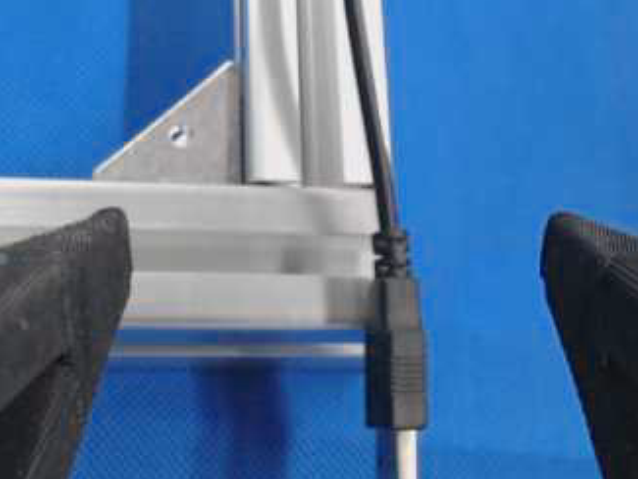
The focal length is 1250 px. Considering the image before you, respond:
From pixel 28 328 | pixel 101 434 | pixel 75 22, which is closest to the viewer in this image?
pixel 28 328

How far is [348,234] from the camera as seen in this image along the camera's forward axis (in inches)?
9.64

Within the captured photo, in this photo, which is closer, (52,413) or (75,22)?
(52,413)

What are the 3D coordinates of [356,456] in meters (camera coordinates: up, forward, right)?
(-0.044, 0.254, 0.008)

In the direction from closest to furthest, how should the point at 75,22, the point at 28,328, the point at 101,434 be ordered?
1. the point at 28,328
2. the point at 101,434
3. the point at 75,22

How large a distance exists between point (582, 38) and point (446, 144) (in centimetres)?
4.9

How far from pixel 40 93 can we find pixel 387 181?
0.086 meters

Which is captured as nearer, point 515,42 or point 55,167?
point 55,167

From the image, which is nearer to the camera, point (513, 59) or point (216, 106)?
point (216, 106)

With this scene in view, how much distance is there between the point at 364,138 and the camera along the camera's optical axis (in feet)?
0.826

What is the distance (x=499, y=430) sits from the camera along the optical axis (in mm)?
263

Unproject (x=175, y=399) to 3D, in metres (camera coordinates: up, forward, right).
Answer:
(-0.032, 0.251, -0.029)

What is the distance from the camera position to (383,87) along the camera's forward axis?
253 millimetres

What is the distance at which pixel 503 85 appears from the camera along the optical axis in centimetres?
29.6

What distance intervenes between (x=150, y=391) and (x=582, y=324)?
0.429 feet

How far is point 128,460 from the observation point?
244 millimetres

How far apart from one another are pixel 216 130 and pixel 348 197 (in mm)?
30

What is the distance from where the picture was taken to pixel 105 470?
243mm

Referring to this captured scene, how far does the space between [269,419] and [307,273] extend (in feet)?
0.112

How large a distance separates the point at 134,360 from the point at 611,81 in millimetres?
137

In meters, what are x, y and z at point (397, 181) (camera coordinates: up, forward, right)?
(0.013, 0.280, 0.018)

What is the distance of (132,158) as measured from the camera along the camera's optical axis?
24.4 cm

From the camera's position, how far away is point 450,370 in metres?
0.265
